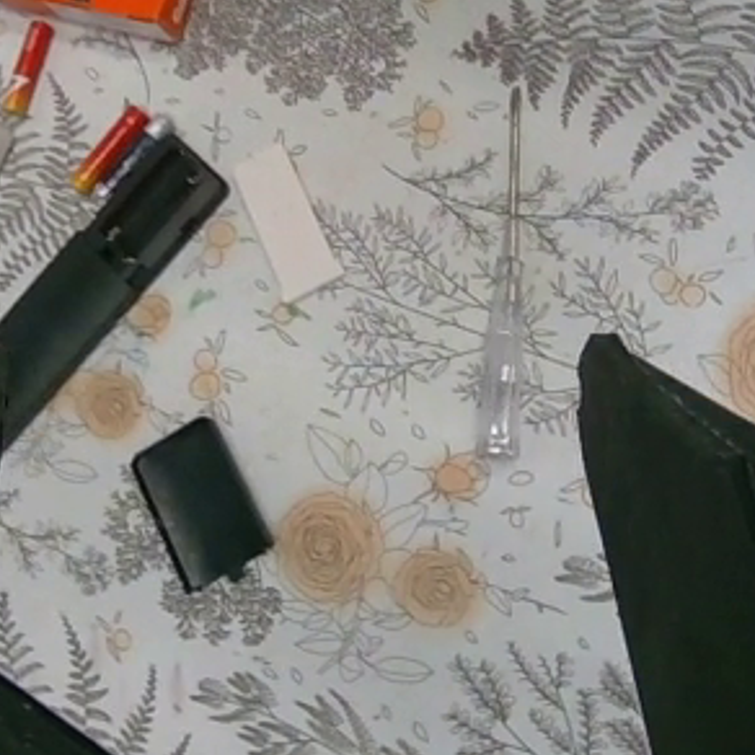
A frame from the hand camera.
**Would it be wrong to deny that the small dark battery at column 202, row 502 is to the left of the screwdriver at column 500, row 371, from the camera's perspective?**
yes

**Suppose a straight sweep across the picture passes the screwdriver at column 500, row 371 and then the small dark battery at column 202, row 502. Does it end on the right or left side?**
left

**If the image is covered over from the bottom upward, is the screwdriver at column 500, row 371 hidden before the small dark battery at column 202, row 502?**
no

